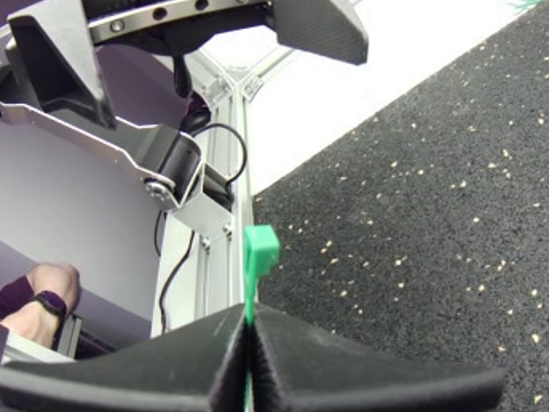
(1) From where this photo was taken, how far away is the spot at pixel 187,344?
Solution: 6.4cm.
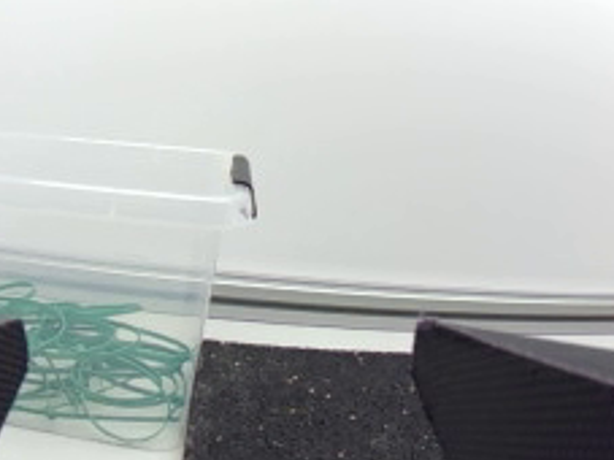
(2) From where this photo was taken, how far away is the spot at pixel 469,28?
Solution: 61.0cm.
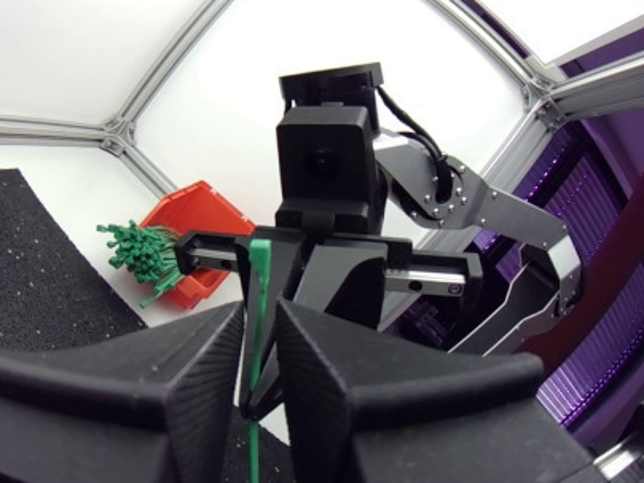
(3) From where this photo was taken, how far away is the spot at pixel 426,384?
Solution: 4.2cm.
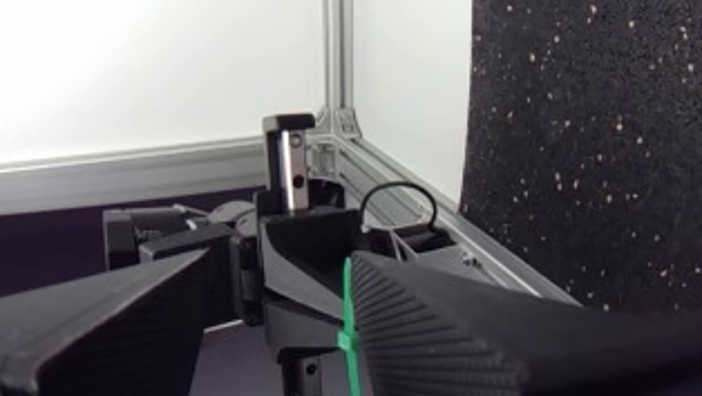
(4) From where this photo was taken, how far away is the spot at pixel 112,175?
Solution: 74.8cm.
